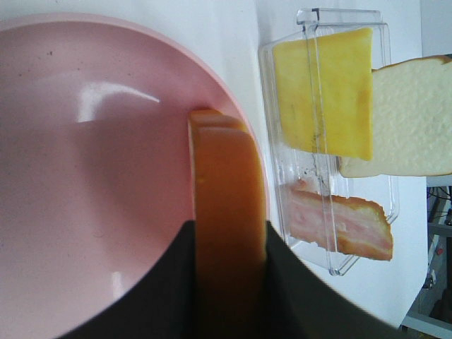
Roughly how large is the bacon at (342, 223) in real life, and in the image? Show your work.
Real size ~ 8.2 cm
Opposite edges: (289, 210), (390, 235)
Size in pixels = sqrt((390 - 289)**2 + (235 - 210)**2) = 104 px
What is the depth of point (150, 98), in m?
0.191
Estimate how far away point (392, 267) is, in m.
0.496
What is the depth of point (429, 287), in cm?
287.3
